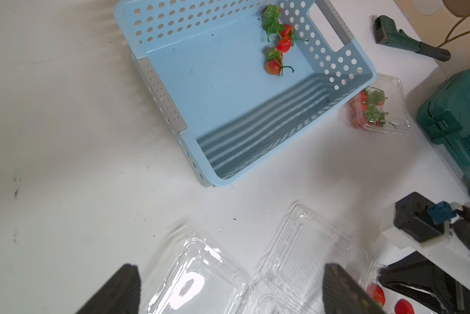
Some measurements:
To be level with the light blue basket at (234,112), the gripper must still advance 26.6 cm.
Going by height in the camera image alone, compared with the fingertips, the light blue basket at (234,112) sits higher.
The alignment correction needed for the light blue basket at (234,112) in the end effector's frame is 0.3 cm to the right and 4.0 cm down.
